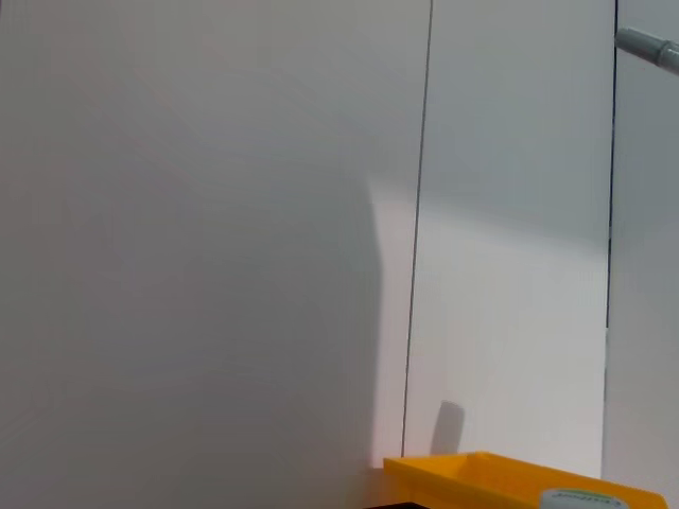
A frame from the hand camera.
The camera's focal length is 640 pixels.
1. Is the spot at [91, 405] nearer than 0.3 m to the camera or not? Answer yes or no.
No
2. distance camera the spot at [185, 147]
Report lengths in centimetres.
48.8 cm
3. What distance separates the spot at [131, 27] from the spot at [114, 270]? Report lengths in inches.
6.9 in
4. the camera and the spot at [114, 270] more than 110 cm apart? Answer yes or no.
No
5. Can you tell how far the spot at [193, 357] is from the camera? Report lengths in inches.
19.1 in
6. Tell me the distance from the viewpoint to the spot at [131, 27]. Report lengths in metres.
0.466 m
